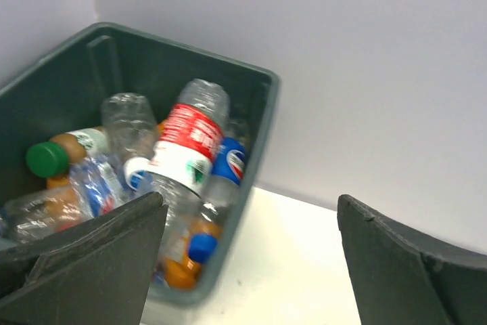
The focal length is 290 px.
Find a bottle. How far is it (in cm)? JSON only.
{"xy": [59, 152], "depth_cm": 33.4}
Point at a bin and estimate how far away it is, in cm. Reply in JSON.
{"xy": [114, 59], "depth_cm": 42.5}
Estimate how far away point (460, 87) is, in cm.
41.6
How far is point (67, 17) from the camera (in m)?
0.40
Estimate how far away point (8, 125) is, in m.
0.30
